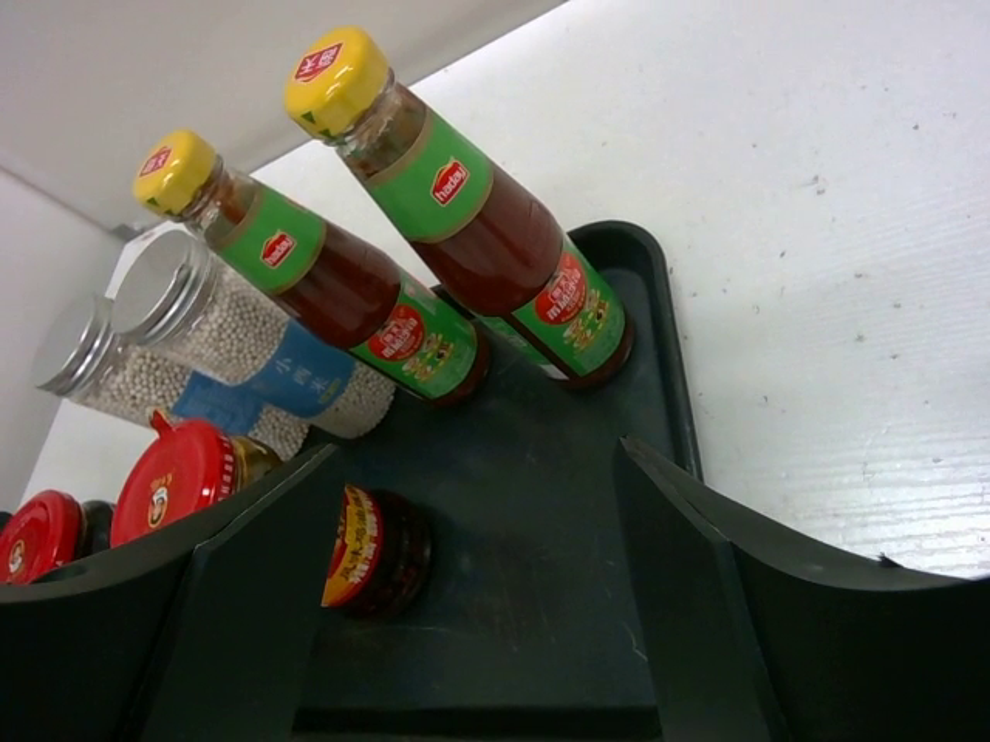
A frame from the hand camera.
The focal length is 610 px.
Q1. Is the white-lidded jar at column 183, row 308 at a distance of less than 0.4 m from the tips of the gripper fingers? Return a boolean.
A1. true

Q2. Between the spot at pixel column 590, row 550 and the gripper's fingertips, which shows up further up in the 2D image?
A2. the gripper's fingertips

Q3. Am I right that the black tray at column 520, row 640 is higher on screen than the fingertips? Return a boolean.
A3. false

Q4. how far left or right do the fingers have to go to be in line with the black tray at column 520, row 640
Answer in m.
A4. 0.015 m to the right

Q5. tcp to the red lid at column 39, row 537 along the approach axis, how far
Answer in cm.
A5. roughly 3.9 cm

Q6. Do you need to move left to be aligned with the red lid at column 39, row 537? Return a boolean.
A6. true

